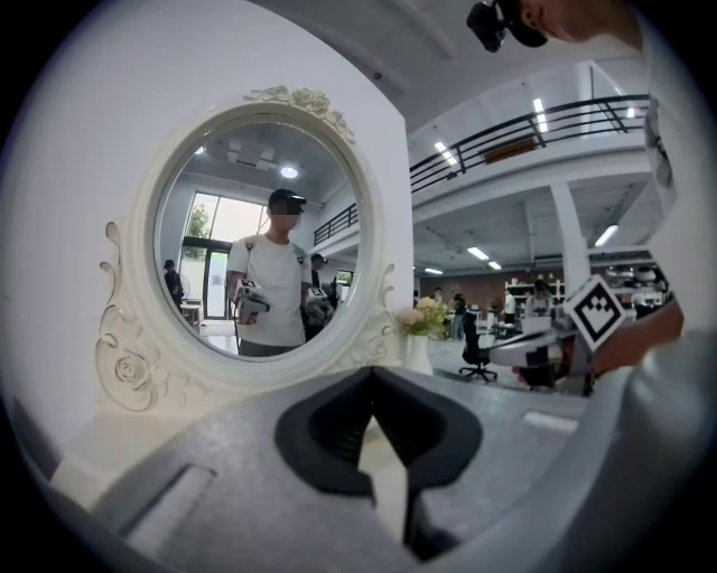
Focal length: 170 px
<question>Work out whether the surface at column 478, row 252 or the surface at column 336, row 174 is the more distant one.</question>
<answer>The surface at column 478, row 252</answer>
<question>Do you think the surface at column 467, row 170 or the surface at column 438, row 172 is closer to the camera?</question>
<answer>The surface at column 467, row 170</answer>
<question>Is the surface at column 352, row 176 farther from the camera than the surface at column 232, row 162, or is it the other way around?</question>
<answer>The surface at column 352, row 176</answer>
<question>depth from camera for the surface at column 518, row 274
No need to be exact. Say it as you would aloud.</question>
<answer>Four hundred sixty-three centimetres</answer>
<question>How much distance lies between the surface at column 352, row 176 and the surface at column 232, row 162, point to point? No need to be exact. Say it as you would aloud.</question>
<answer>Thirty-three centimetres</answer>
